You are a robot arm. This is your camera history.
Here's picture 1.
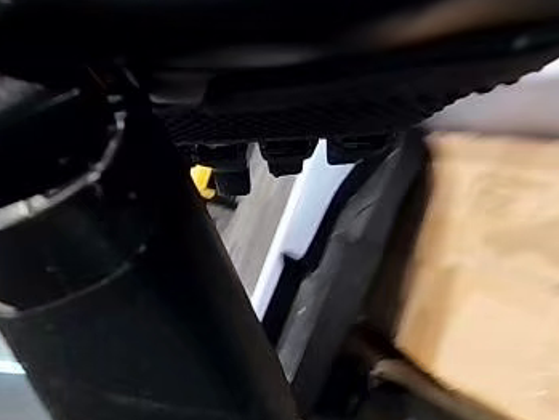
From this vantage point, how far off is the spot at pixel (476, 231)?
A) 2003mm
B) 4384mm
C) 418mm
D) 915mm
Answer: C
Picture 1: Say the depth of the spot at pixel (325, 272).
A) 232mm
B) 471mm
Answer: B
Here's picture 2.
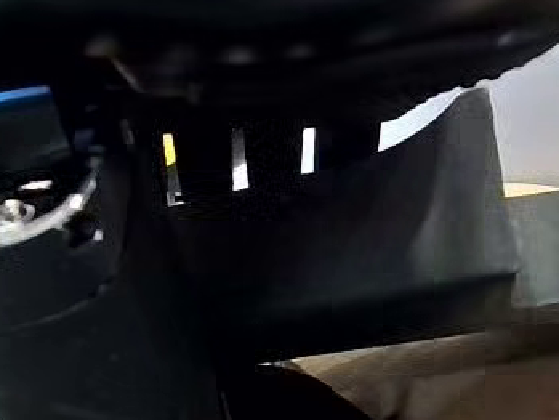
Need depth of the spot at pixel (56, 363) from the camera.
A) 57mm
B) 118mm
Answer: A
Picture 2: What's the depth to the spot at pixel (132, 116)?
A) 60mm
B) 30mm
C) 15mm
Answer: A
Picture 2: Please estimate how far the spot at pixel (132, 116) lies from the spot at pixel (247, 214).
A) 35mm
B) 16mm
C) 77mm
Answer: A
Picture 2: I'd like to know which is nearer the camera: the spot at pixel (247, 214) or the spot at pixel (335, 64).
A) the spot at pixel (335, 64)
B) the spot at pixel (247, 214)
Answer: A
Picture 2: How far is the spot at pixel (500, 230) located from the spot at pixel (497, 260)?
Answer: 6mm
